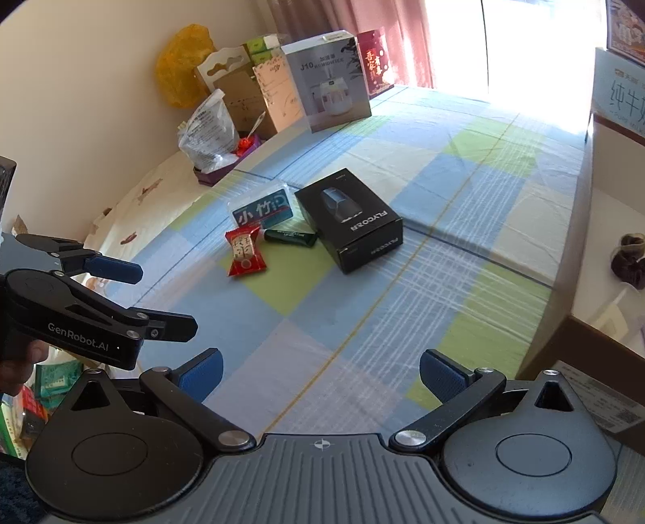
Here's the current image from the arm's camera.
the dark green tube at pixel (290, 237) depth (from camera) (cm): 37.5
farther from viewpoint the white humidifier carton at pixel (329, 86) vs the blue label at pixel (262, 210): white humidifier carton
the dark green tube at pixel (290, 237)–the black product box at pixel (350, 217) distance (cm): 9.1
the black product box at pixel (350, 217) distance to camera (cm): 31.8
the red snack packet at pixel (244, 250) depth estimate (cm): 35.8
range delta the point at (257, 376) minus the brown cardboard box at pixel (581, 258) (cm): 14.3
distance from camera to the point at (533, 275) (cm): 26.1
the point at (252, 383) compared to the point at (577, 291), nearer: point at (577, 291)
